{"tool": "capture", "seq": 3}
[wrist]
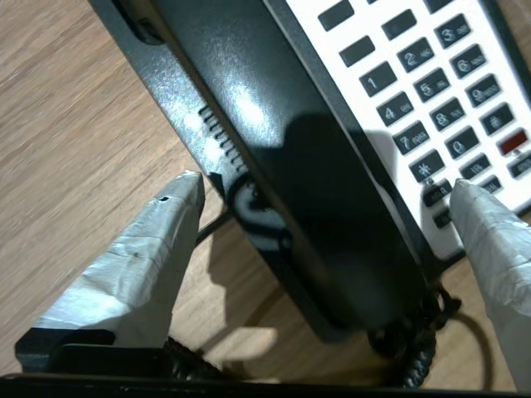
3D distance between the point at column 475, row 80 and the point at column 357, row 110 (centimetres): 5.3
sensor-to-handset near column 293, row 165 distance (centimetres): 12.7
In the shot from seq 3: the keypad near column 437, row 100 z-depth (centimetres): 15.0
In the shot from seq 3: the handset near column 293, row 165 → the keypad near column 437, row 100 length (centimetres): 7.5
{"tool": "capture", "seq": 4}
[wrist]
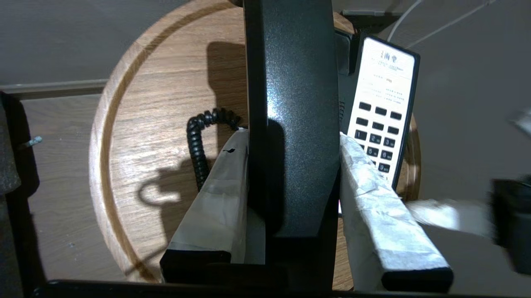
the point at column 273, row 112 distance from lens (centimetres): 11.5
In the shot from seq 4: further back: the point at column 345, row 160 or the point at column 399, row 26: point at column 399, row 26
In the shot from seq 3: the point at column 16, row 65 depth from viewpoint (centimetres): 20.8
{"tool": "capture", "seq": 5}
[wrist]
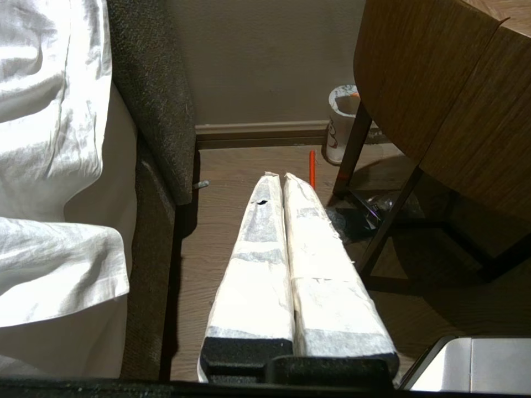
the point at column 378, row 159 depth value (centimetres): 98.3
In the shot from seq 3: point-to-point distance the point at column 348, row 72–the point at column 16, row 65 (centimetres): 18.2
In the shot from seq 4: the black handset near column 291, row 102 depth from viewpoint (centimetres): 11.7
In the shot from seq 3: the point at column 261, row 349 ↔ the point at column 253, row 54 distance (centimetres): 15.8
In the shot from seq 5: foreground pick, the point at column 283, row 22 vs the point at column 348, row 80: point at column 283, row 22
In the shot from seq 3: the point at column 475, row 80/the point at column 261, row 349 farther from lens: point at column 261, row 349
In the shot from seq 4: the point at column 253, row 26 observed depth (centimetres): 11.7
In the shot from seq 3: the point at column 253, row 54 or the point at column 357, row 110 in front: point at column 253, row 54
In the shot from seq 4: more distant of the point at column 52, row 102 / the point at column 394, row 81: point at column 52, row 102
